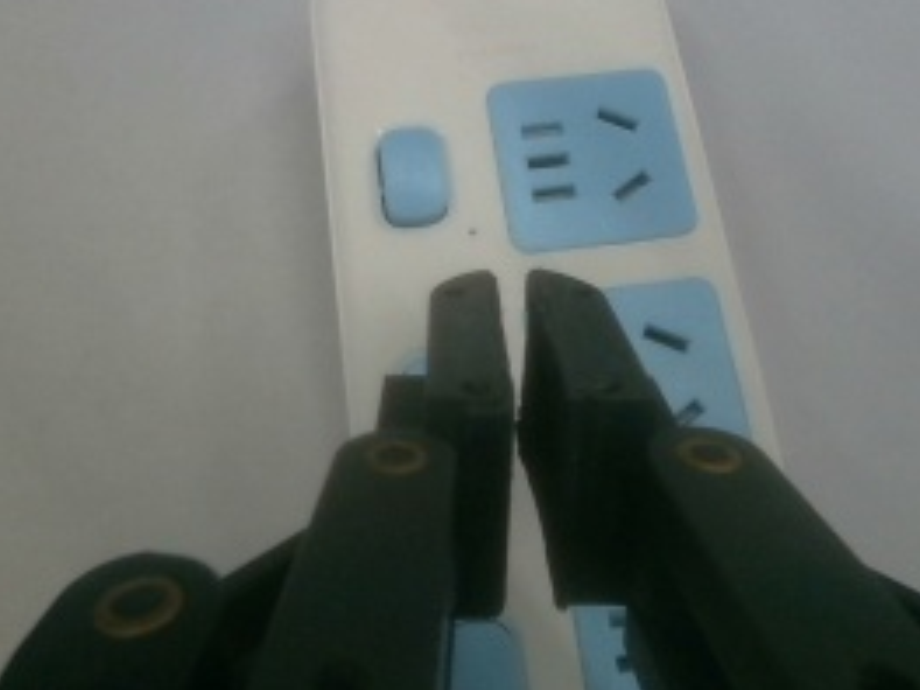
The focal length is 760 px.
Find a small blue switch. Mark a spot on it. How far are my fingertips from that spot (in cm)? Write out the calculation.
Where the fingertips would meet: pixel (503, 327), depth ≈ 11.2 cm
Small blue switch: pixel (411, 148), depth ≈ 13.9 cm
Ahead = object depth − fingertip depth = 13.9 − 11.2 = 2.7 cm
Right of the fingertips ≈ -1.5 cm
Down from the fingertips ≈ -3.1 cm
Total distance = √(ahead² + right² + down²) = √(2.7² + (-1.5)² + (-3.1)²) = 4.4 cm
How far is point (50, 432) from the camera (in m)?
0.154
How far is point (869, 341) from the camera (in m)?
0.163
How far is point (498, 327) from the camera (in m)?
0.087
